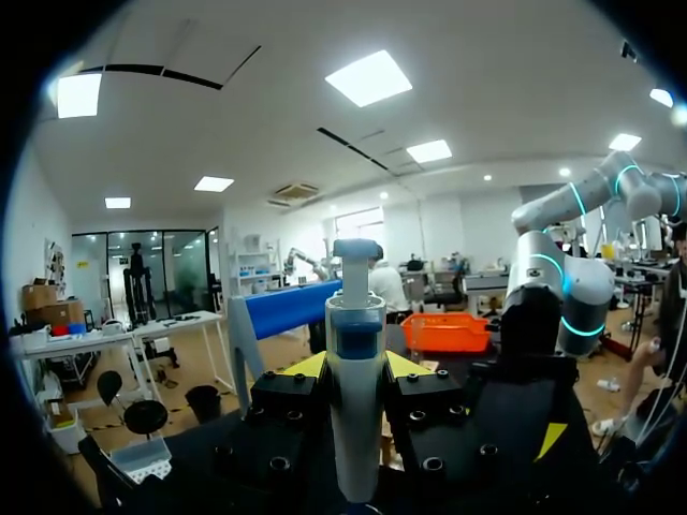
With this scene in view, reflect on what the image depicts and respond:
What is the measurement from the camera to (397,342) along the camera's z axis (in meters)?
0.790

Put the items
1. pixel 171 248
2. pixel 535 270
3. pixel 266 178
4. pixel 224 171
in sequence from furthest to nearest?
pixel 171 248 > pixel 266 178 > pixel 224 171 > pixel 535 270

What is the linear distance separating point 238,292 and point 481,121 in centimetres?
505.3

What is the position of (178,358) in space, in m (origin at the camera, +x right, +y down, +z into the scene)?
(-2.378, 1.225, 2.226)

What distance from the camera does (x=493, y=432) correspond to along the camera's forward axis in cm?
26.0

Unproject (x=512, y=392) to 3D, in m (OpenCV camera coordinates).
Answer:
(0.347, 0.272, 0.356)

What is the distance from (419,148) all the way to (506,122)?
135.1 cm

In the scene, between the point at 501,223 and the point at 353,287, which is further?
the point at 501,223

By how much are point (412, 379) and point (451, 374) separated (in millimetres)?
527

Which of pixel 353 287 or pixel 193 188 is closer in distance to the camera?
pixel 353 287

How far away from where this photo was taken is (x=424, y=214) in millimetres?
5266

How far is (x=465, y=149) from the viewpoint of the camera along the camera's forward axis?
287.7 centimetres

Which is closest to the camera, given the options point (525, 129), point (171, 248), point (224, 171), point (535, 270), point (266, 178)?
point (535, 270)

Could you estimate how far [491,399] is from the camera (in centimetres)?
35.8

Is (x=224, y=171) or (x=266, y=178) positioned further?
(x=266, y=178)

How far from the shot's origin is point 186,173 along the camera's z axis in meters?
2.517

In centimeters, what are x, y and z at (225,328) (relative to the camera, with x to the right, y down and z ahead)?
(-246.8, 116.1, 378.4)

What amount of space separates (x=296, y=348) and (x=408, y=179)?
350.6 cm

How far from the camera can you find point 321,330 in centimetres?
163.5

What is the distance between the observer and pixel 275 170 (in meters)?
3.224

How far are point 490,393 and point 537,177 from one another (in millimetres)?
5176

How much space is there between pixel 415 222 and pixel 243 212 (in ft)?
13.576

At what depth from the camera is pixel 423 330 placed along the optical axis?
674 mm
